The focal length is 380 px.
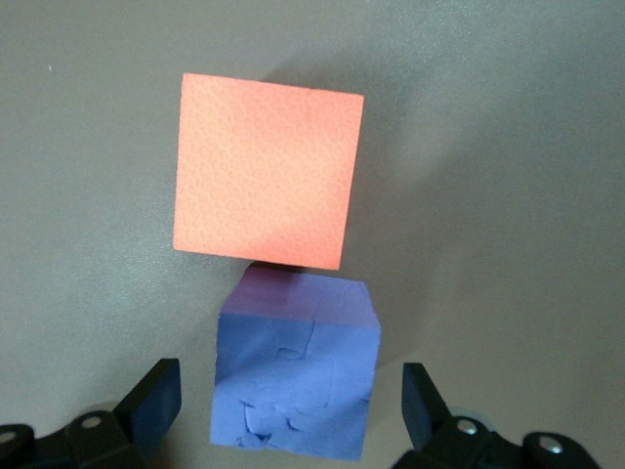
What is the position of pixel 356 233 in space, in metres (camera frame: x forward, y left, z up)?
(0.194, -0.021, 0.003)

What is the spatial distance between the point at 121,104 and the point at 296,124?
110mm

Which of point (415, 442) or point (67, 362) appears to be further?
point (67, 362)

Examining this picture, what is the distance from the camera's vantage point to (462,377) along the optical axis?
20.9 centimetres

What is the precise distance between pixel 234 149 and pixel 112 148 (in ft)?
0.321

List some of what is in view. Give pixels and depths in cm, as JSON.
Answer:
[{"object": "purple block", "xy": [293, 376], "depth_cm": 14.5}, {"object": "orange block", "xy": [265, 181], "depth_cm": 12.9}]

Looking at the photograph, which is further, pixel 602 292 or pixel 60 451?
pixel 602 292

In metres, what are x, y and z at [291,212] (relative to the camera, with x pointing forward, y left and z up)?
(0.131, 0.008, 0.009)

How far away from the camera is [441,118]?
181mm

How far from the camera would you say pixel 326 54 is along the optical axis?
0.580 ft

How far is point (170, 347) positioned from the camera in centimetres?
21.0

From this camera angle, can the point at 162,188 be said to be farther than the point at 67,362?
No

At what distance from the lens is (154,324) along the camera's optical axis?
0.208 metres

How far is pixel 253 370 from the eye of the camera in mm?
145

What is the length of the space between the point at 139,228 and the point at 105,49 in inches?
3.42

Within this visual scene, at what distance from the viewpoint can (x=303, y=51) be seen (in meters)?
0.177

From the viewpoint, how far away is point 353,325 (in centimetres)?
14.2

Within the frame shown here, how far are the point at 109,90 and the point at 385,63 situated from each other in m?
0.133
